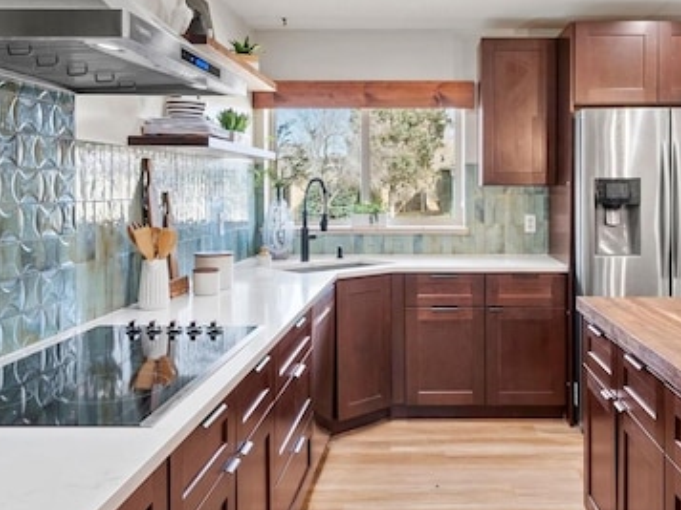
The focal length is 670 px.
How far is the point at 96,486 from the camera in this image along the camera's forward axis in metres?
1.10

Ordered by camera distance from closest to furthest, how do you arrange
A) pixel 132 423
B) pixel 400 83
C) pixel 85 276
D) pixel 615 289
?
pixel 132 423 < pixel 85 276 < pixel 615 289 < pixel 400 83

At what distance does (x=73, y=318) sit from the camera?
2.33 m

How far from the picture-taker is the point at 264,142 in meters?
4.58

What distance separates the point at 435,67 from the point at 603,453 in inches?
111

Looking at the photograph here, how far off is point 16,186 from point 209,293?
3.67 ft

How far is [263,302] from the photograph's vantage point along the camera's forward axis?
2.77 metres

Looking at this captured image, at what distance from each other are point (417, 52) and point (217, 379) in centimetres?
328

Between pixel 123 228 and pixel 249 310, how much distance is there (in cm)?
58

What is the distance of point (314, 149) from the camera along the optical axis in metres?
4.65

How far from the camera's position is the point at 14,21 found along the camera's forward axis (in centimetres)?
140

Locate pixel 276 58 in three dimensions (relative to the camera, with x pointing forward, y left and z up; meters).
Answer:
(4.51, 0.42, 1.33)

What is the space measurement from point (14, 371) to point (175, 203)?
1.47m

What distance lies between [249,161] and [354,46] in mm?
1056

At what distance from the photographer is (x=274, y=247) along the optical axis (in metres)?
4.37

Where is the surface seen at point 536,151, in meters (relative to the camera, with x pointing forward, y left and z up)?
(4.07, -1.23, 0.65)

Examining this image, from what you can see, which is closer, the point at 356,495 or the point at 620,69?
the point at 356,495

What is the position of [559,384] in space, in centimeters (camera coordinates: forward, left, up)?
(390, -129, -76)

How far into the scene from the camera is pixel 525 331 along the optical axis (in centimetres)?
391

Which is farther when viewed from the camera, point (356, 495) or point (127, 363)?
point (356, 495)

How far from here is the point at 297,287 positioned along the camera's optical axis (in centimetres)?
314

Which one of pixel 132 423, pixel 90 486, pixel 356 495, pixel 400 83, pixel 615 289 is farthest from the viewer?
pixel 400 83

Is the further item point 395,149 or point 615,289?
point 395,149
